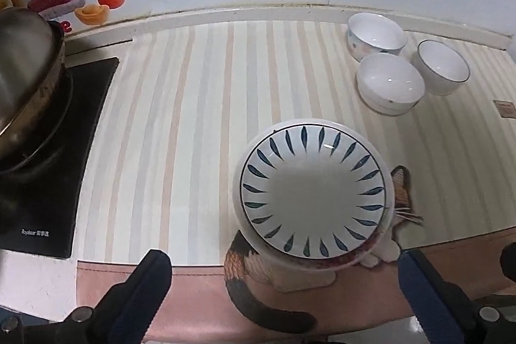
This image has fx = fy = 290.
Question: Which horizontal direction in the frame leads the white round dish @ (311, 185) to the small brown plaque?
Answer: right

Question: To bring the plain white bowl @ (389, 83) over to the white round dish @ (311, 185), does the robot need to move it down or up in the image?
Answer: down

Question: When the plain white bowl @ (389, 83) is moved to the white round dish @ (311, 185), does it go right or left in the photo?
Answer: left

